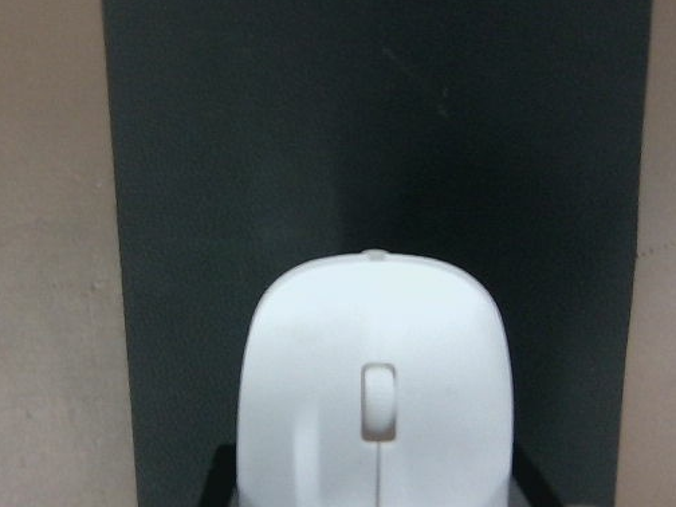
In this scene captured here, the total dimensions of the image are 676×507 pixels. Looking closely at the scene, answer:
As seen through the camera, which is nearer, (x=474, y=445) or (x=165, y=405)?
(x=474, y=445)

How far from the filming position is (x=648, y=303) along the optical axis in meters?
0.21

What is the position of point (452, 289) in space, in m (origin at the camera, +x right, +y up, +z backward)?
(0.025, -0.008, -0.135)

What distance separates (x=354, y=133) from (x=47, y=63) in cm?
9.3

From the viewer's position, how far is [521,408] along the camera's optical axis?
8.34 inches

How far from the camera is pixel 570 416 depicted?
0.21m

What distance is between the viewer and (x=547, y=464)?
217 mm

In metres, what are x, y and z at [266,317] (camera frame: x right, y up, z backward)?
(-0.015, -0.014, -0.134)

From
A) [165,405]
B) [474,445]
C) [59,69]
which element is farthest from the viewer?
[165,405]

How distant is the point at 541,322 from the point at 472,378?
0.08m

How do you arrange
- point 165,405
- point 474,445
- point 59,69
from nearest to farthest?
point 474,445 < point 59,69 < point 165,405

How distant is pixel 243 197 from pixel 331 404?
81 millimetres

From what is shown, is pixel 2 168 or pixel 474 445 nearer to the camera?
pixel 474 445

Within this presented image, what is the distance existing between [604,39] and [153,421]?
18.6 cm

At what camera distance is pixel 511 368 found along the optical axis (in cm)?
20.9

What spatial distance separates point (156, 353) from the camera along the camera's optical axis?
0.20 m

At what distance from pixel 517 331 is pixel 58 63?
0.17m

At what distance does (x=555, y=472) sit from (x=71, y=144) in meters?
0.19

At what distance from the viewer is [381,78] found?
187 mm

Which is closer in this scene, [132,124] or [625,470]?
[132,124]

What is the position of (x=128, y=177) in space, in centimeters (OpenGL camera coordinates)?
(-6.4, 2.3, -18.9)

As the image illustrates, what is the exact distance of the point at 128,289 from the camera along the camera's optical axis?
0.642ft

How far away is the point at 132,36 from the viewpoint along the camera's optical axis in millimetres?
181
